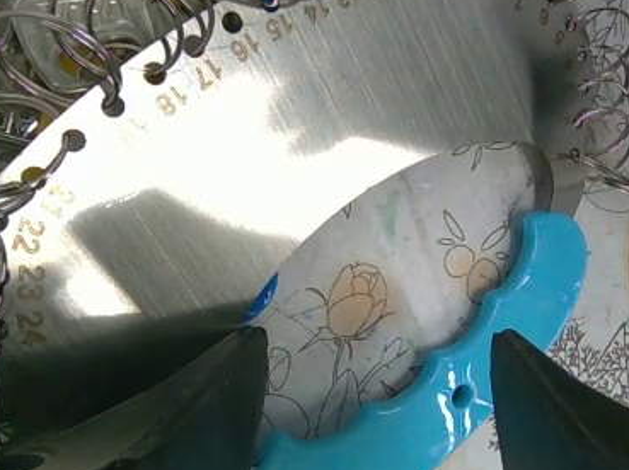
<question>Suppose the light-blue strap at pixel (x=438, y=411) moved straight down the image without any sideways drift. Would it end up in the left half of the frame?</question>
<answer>no</answer>
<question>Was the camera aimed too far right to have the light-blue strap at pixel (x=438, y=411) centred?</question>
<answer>no</answer>
